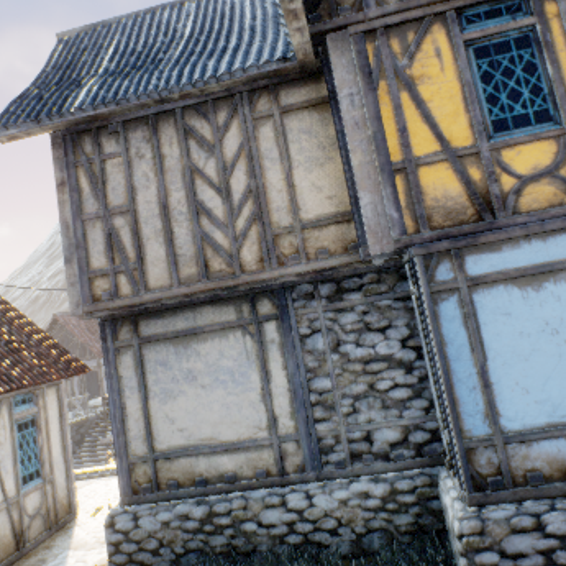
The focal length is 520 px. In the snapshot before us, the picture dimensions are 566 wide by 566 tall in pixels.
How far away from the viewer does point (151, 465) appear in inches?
331

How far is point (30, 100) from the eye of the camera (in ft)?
27.3

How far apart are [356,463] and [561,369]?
10.6 ft

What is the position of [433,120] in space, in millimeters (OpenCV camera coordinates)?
(1899, -2062, 6470)

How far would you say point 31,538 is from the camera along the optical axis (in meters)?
10.3

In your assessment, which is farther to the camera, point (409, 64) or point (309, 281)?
point (309, 281)

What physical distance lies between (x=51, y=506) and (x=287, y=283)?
7118 millimetres

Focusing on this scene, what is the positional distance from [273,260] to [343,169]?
166 centimetres

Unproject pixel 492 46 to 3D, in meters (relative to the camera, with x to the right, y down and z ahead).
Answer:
(2.64, -2.98, 6.38)

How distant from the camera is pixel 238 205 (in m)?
7.72

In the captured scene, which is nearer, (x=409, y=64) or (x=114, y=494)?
(x=409, y=64)

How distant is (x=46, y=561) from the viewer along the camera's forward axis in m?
9.57

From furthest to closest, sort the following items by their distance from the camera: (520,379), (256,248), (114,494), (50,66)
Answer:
(114,494) → (50,66) → (256,248) → (520,379)

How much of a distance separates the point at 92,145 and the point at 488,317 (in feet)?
20.7

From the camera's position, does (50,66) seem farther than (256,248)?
Yes

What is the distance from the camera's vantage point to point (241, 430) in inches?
324

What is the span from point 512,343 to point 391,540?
340 centimetres

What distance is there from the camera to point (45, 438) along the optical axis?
436 inches

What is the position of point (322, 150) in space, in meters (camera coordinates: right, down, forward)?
(0.58, -1.97, 7.57)

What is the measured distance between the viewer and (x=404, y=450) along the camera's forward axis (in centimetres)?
785

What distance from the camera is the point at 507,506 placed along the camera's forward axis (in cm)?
604

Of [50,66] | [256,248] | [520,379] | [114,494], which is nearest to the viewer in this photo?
[520,379]

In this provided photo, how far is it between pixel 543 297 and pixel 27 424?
956 centimetres
